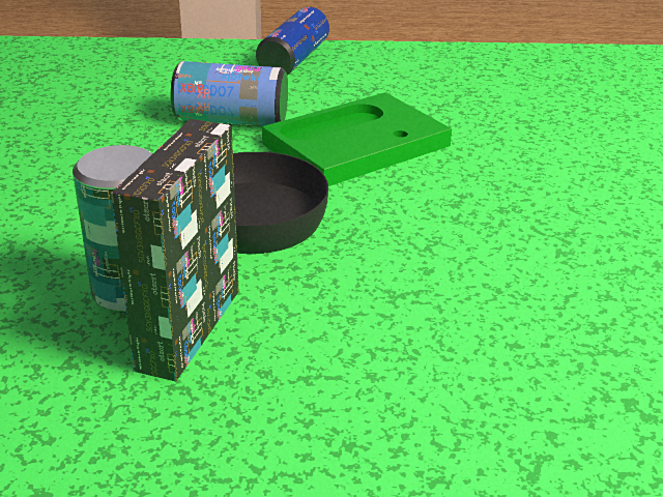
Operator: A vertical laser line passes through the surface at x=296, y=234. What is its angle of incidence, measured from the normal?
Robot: approx. 76°
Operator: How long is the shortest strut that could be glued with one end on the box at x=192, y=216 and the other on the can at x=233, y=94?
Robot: approx. 28.6 centimetres
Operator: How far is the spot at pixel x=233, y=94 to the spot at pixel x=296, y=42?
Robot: approx. 18.3 centimetres
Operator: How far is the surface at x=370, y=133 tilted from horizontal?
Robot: approx. 0°
